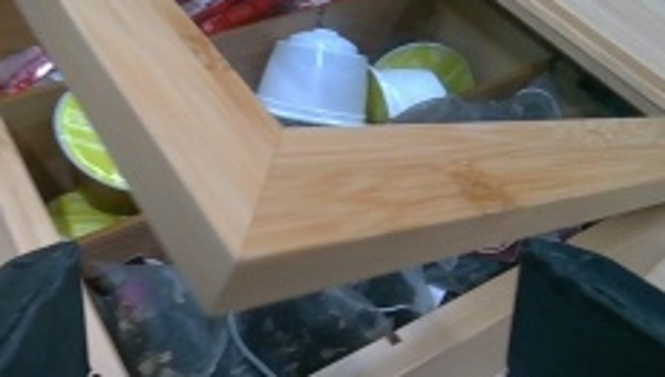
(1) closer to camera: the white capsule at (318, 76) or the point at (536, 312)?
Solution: point at (536, 312)
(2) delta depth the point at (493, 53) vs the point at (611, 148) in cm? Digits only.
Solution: 9.9
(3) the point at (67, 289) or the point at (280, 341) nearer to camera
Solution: point at (67, 289)
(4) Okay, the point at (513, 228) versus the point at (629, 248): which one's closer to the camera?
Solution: point at (513, 228)
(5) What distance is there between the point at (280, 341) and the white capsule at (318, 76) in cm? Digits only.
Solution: 11.2
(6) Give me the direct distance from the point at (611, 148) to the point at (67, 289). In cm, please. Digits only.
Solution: 16.2
